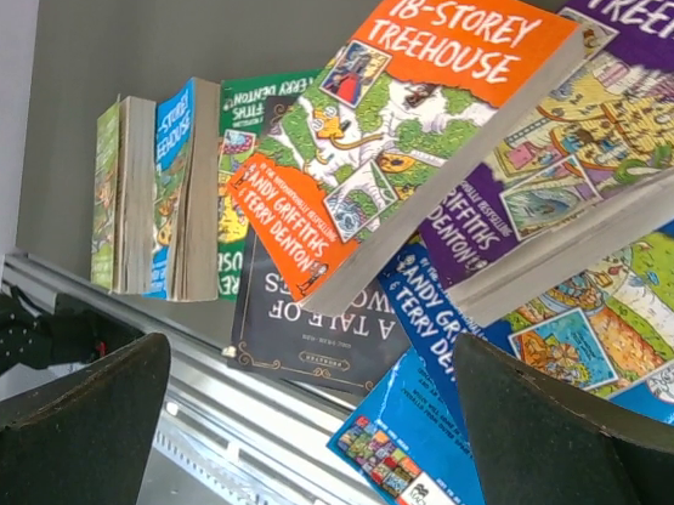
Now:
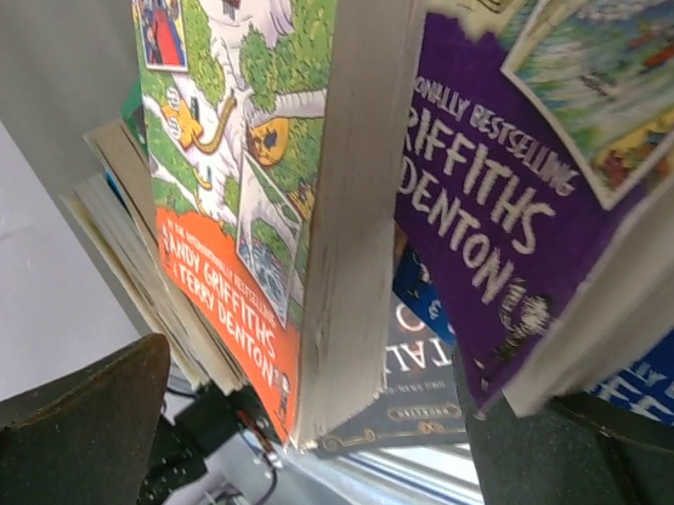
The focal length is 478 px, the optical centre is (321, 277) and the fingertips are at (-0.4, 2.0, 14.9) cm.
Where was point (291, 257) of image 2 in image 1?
[377, 211]
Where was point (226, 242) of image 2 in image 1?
[317, 192]
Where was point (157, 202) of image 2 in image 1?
[260, 150]
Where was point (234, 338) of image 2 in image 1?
[279, 243]
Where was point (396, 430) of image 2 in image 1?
[297, 367]
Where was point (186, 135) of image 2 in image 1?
[326, 132]
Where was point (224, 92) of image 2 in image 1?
[375, 130]
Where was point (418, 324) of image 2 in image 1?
[361, 303]
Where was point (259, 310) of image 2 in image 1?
[322, 231]
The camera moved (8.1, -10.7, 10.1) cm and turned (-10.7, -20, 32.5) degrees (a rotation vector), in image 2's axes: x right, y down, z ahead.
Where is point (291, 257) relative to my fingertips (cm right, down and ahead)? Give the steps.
Match in image 1: (377, 211)
Lens distortion: small
Corrected for the turn = (377, 211) rotated by (10.7, 20, -32.5) degrees = (478, 36)
Parallax in y = 36 − 257 = -221 px
Pixels from centre = 36 − 277 = -241 px
Depth = (focal length × move down − pixels from centre × move ahead) / parallax = (478 × (-10.7) − (-241) × 10.1) / (-221) = (-5114.6 − (-2434.1)) / (-221) = -2680.5 / (-221) = 12.1 cm
Right of the camera = (x − centre x) × depth / focal length = (291 − 321) × 12.1 / 478 = -0.8 cm
Down from the camera = (y − centre y) × depth / focal length = (257 − 277) × 12.1 / 478 = -0.5 cm
From the fingertips = (right, down, depth) − fingertips = (-0.8, -0.5, 12.1) − (-0.4, 2.0, 14.9) = (-0.4, -2.5, -2.8) cm
Is that point where the fingertips would close? no
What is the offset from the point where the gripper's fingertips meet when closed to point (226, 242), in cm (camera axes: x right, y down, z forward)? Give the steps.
Match in image 1: (317, 192)
Lens distortion: small
Corrected for the turn = (317, 192) rotated by (10.7, 20, -32.5) degrees = (408, 62)
Parallax in x = 408 − 226 = 182 px
Pixels from centre = 408 − 321 = 87 px
Depth = (focal length × move right − pixels from centre × move ahead) / parallax = (478 × 8.1 − 87 × 10.1) / 182 = (3871.8 − 878.7) / 182 = 2993.1 / 182 = 16.4 cm
Right of the camera = (x − centre x) × depth / focal length = (226 − 321) × 16.4 / 478 = -3.3 cm
Down from the camera = (y − centre y) × depth / focal length = (242 − 277) × 16.4 / 478 = -1.2 cm
From the fingertips = (right, down, depth) − fingertips = (-3.3, -1.2, 16.4) − (-0.4, 2.0, 14.9) = (-2.9, -3.2, 1.5) cm
Is that point where the fingertips would close? no
